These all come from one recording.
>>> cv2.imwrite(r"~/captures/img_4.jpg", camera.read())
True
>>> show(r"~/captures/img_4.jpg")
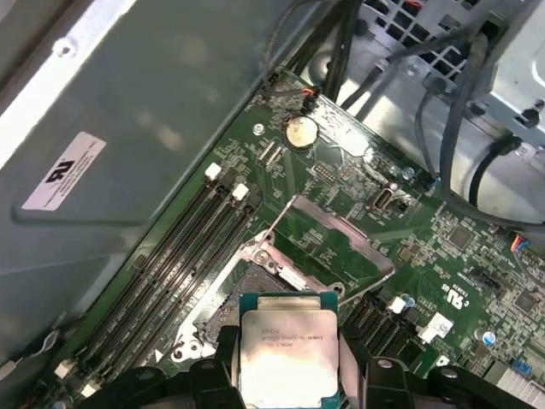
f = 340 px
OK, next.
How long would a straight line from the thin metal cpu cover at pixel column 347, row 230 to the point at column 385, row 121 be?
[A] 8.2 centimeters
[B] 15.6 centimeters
A
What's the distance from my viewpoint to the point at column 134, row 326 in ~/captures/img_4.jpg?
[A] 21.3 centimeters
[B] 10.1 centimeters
A
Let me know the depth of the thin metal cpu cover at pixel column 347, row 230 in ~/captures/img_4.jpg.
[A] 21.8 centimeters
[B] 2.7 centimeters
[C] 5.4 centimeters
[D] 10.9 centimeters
A
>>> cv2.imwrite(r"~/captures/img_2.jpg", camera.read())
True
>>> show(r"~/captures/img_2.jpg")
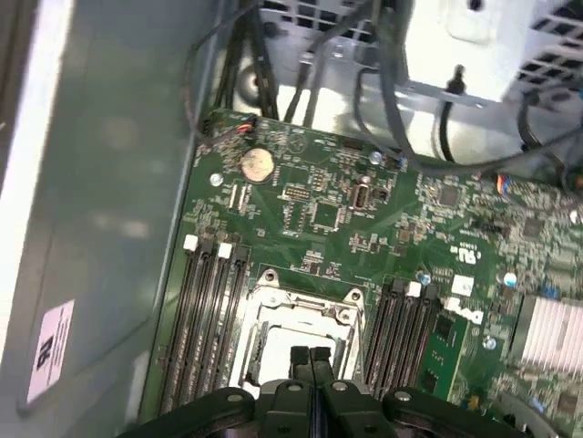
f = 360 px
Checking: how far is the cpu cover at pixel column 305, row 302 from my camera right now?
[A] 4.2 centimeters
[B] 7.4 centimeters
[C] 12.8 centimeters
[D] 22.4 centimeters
D
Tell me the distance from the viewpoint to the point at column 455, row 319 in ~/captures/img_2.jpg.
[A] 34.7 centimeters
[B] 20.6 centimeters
B
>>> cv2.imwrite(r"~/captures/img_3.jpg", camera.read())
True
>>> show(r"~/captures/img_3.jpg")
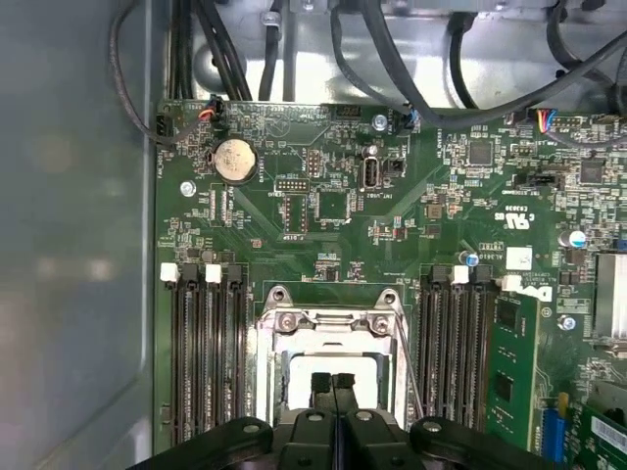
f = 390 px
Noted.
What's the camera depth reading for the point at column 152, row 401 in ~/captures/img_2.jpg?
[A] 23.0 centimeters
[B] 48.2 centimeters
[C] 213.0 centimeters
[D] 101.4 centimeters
A
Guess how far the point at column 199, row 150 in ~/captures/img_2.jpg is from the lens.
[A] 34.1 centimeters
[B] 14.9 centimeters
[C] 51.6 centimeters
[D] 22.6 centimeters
D
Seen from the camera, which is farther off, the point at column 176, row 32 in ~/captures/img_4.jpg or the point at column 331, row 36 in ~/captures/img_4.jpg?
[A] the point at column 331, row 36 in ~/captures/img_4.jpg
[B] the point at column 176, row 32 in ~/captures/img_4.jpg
A
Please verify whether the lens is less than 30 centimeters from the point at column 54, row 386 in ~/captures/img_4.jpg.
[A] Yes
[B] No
A
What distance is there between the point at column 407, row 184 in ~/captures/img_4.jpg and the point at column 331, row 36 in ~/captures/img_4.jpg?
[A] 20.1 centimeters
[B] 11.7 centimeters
B
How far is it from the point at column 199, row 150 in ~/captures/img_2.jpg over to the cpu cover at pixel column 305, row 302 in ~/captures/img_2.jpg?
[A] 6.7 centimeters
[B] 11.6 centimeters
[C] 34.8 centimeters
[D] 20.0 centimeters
B
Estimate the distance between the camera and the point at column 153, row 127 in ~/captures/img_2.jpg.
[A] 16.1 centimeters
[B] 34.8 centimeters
A
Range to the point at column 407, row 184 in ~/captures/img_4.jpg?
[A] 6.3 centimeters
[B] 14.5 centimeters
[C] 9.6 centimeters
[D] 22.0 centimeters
D
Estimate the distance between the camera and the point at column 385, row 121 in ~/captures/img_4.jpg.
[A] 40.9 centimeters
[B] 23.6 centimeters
B
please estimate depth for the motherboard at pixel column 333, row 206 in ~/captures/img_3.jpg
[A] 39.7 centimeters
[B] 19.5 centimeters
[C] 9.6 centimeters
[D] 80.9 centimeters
B
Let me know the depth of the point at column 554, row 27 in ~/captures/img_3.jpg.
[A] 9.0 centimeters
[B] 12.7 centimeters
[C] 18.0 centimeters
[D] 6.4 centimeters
C
